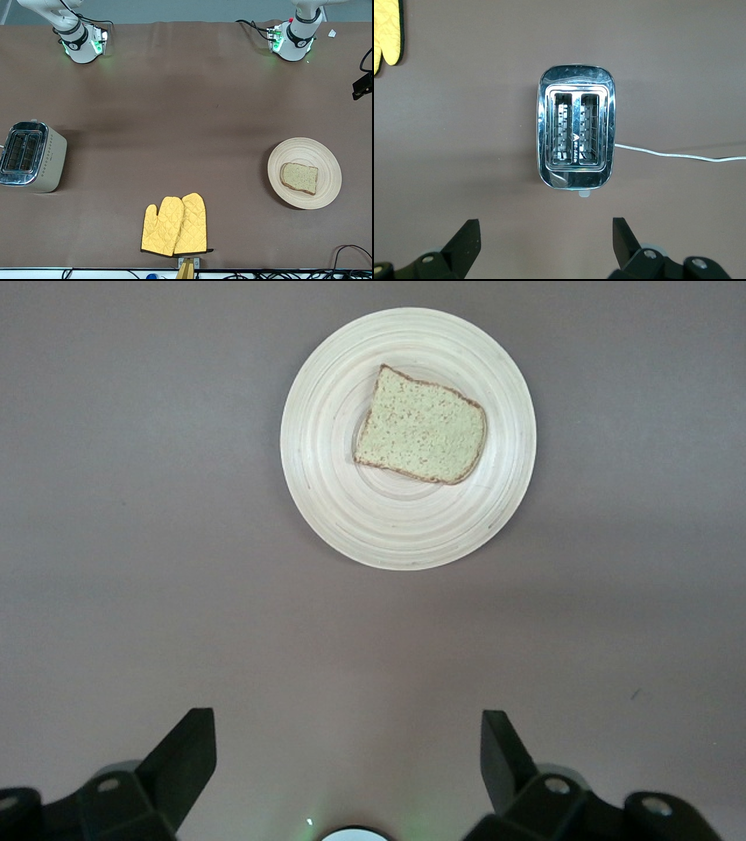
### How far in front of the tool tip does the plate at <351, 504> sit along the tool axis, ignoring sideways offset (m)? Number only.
0.419

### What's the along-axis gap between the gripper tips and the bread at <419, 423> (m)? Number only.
0.390

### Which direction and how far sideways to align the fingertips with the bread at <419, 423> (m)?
0.061 to the right

